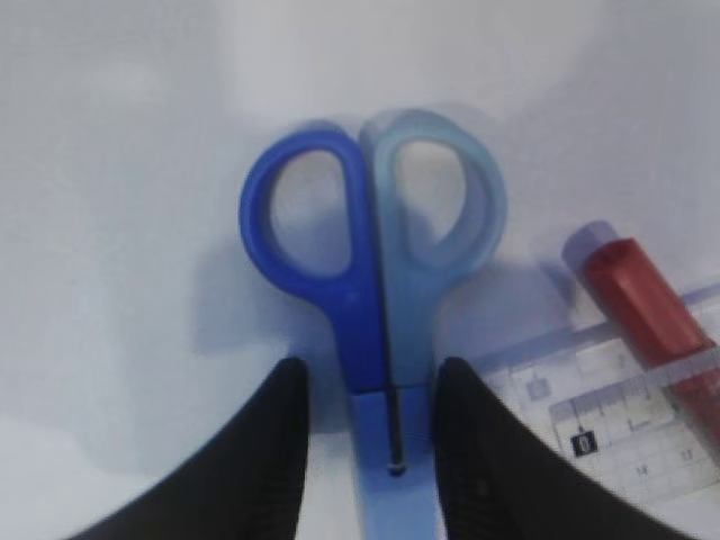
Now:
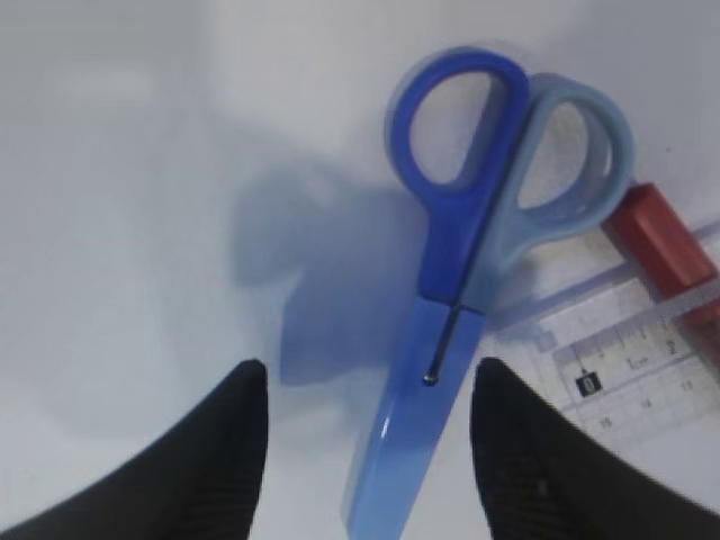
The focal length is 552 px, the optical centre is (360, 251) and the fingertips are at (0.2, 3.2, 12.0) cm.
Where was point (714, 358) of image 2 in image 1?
[718, 429]
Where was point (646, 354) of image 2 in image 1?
[647, 417]
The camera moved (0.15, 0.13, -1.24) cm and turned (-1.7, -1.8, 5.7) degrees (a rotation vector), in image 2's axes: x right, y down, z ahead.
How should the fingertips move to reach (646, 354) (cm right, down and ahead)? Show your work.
In image 1: (647, 417)
Lens distortion: small
Without the rotation = (647, 417) rotated by (1.7, 1.8, -5.7) degrees = (682, 372)
Disparity in x = 682 - 646 = 36 px
Pixels from centre = 682 - 360 = 322 px
Depth = (focal length * move right - pixels from centre * move ahead) / disparity = (552 * 0.15 - 322 * (-1.24)) / 36 = (82.8 - (-399.28)) / 36 = 482.08 / 36 = 13.4 cm
Right of the camera = (x - centre x) * depth / focal length = (646 - 360) * 13.4 / 552 = 6.9 cm
Down from the camera = (y - centre y) * depth / focal length = (354 - 251) * 13.4 / 552 = 2.5 cm
Offset = (right, down, depth) - fingertips = (6.9, 2.5, 13.4) - (0.2, 3.2, 12.0) = (6.7, -0.7, 1.4) cm
Between the fingers? no
